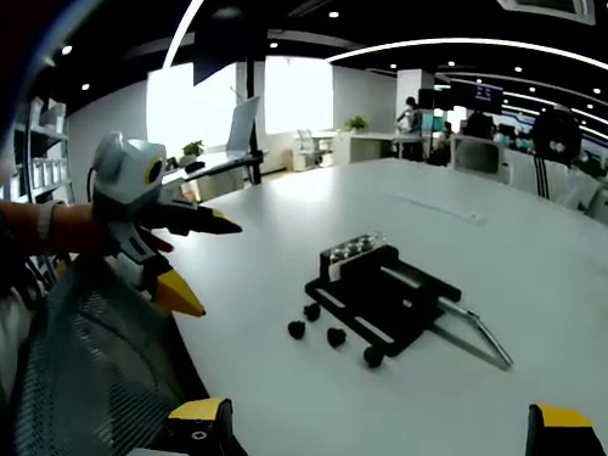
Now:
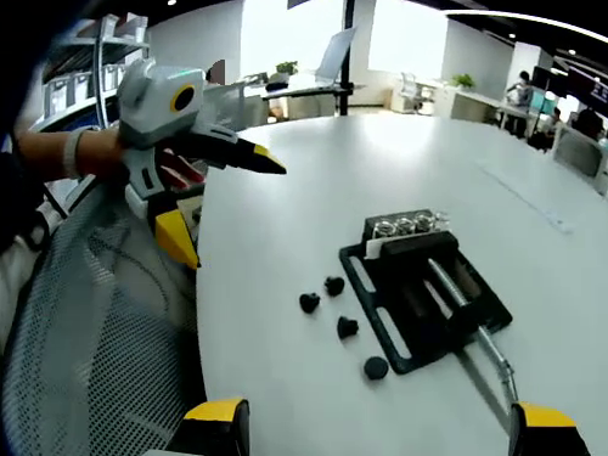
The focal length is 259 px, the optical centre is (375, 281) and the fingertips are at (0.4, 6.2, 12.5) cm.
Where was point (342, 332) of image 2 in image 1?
[333, 342]
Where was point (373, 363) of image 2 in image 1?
[369, 353]
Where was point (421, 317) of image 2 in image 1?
[390, 312]
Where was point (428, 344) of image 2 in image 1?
[405, 326]
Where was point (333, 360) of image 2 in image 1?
[333, 364]
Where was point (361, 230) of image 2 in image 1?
[318, 265]
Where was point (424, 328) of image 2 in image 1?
[396, 319]
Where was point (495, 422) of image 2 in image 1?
[484, 364]
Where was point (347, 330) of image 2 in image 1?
[337, 339]
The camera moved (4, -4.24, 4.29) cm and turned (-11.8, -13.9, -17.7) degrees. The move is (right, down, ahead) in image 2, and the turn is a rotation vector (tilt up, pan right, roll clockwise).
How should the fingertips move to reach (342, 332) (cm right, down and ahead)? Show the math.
Match in image 1: (333, 342)
Lens distortion: small
Without the rotation = (333, 342) rotated by (11.8, 13.9, 17.7) degrees = (388, 282)
Disparity in y = 282 − 332 = -50 px
Pixels from centre = 282 − 281 = 1 px
Depth = (focal length × move down − pixels from centre × move ahead) ÷ disparity = (259 × (-4.24) − 1 × 4.29) ÷ (-50) = (-1098.16 − 4.29) ÷ (-50) = -1102.45 ÷ (-50) = 22.0 cm
Right of the camera = (x − centre x) × depth ÷ focal length = (342 − 375) × 22.0 ÷ 259 = -2.8 cm
Down from the camera = (y − centre y) × depth ÷ focal length = (332 − 281) × 22.0 ÷ 259 = 4.3 cm
Offset = (right, down, depth) − fingertips = (-2.8, 4.3, 22.0) − (0.4, 6.2, 12.5) = (-3.2, -1.9, 9.5) cm
Is that point where the fingertips would close? no
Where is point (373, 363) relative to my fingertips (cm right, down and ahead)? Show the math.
Match in image 1: (369, 353)
Lens distortion: small
Without the rotation = (369, 353) rotated by (11.8, 13.9, 17.7) degrees = (418, 304)
Disparity in y = 304 − 363 = -59 px
Pixels from centre = 304 − 281 = 23 px
Depth = (focal length × move down − pixels from centre × move ahead) ÷ disparity = (259 × (-4.24) − 23 × 4.29) ÷ (-59) = (-1098.16 − 98.67) ÷ (-59) = -1196.83 ÷ (-59) = 20.3 cm
Right of the camera ≈ -0.1 cm
Down from the camera ≈ 6.6 cm
Offset = (right, down, depth) − fingertips = (-0.1, 6.6, 20.3) − (0.4, 6.2, 12.5) = (-0.5, 0.4, 7.8) cm
Is that point where the fingertips would close? no
